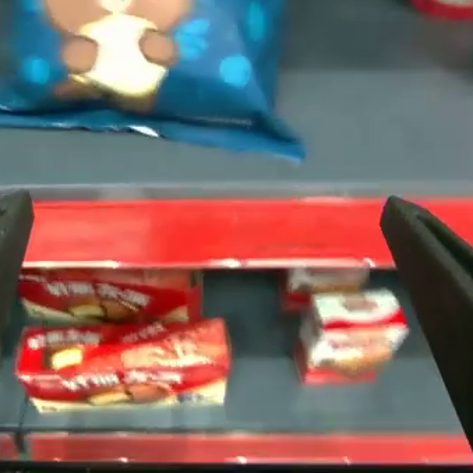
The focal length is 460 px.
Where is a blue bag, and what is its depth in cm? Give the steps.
Pixel: (147, 45)
Edge pixels: (15, 35), (277, 63)
Apparent span = √((277 − 15)² + (63 − 35)²) = 263 px
Physical span ≈ 15.5 cm
Distance = focal length × physical span ÷ apparent span = 460 × 15.5 ÷ 263 = 27.1 cm
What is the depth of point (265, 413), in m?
0.591
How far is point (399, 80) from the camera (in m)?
0.327
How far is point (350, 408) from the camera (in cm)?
59.3
